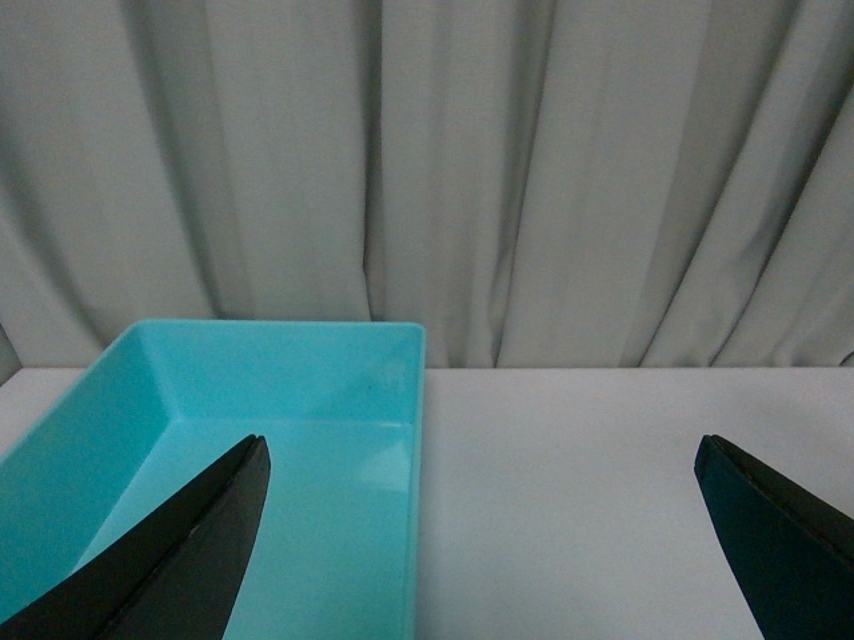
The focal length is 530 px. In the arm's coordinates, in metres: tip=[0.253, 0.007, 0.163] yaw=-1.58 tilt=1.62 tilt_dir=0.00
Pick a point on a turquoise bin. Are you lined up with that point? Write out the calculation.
Turquoise bin: pixel (179, 390)
Going straight down, the gripper lands: below the image
Offset right in the image ≈ -0.223 m
Offset up in the image ≈ 0.310 m
Image right, in the arm's axes = (cos(yaw), sin(yaw)) = (cos(-1.58), sin(-1.58)) = (-0.009, -1.000)
Image up, in the arm's axes = (-sin(yaw), cos(yaw)) = (1.000, -0.009)
Move = offset right · image right + offset up · image up = -0.223 · (-0.009, -1.000) + 0.310 · (1.000, -0.009) = (0.312, 0.220) m
New position = tip + move = (0.253, 0.007) + (0.312, 0.220) = (0.565, 0.227) m
Distance to move = √(0.312² + 0.220²) = 0.382 m
Lined up (within 0.02 m)? 0.382 ≥ 0.02, so no
